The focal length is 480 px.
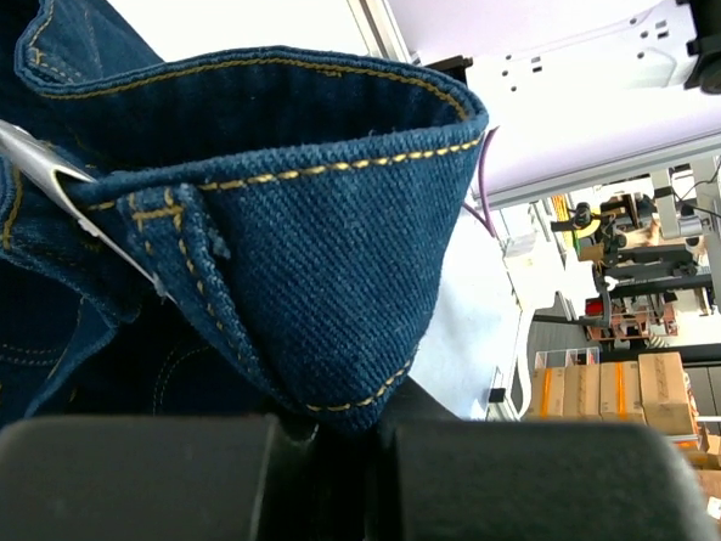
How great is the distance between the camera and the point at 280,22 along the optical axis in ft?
1.611

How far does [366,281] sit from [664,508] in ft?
0.150

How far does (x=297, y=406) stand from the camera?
3.01 inches

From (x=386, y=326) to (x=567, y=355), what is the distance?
432.5 centimetres

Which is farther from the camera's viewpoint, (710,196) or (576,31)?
(710,196)

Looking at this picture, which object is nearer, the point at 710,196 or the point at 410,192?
the point at 410,192

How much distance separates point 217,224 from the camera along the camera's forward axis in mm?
65

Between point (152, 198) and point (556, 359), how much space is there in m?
4.320

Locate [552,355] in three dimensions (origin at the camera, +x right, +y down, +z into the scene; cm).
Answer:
(164.5, 72.9, 404.5)

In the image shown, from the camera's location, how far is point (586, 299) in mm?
1447

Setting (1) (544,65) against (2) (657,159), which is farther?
(2) (657,159)

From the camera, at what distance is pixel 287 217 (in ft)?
0.208

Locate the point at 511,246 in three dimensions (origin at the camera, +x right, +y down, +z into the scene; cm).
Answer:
(32.5, -5.2, 102.3)

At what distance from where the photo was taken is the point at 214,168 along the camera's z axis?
0.202 feet

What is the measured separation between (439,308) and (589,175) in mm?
365

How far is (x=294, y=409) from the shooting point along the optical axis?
77mm

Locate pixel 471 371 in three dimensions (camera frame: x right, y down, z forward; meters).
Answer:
(0.174, 0.158, 0.743)

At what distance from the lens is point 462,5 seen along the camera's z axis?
70.9 cm

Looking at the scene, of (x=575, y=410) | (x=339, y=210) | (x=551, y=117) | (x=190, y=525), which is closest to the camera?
(x=190, y=525)

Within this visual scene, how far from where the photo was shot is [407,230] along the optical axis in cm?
7.1

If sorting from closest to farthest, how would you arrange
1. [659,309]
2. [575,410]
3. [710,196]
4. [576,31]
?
[576,31], [710,196], [575,410], [659,309]

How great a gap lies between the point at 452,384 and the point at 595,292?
0.930 m
